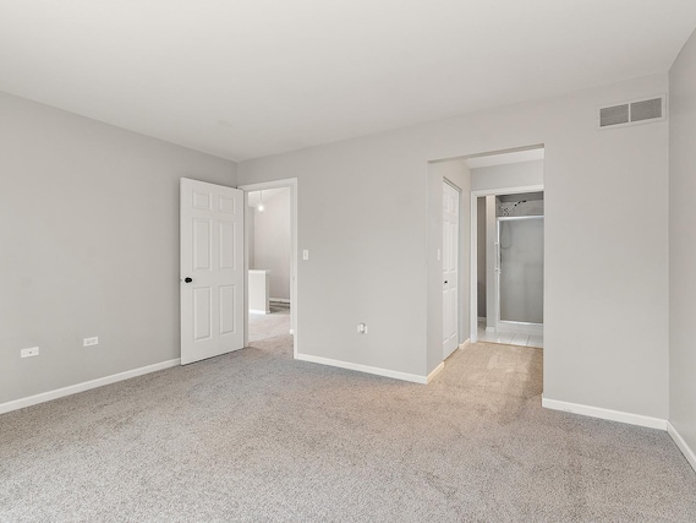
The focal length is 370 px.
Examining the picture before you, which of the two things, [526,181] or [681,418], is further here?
[526,181]

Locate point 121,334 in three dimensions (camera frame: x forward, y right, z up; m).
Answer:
(3.59, -2.25, -0.73)

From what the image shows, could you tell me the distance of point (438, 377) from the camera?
3683 millimetres

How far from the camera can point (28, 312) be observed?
9.55 feet

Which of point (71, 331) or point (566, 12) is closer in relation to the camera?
point (566, 12)

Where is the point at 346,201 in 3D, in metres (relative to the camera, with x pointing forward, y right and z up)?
(3.94, -0.02, 0.64)

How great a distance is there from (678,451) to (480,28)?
278 cm

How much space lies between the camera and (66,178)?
3157mm

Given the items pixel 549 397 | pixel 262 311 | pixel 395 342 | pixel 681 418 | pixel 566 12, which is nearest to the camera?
pixel 566 12

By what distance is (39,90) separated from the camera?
2747 mm

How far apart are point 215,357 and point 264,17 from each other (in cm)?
365

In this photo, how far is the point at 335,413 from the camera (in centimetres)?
281

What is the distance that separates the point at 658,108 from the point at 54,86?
4.33m

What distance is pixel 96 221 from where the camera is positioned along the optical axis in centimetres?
337

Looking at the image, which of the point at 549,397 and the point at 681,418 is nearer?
the point at 681,418

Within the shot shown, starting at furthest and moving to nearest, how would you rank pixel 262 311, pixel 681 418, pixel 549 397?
pixel 262 311 → pixel 549 397 → pixel 681 418

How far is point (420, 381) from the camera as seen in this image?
3.53 meters

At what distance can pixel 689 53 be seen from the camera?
219 centimetres

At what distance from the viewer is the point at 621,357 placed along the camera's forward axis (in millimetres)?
2689

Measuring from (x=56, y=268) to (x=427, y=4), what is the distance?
11.3 ft

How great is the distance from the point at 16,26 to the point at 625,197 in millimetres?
3956

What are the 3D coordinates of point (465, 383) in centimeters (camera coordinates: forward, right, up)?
(350, 111, -116)

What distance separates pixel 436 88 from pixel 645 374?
2.54 meters
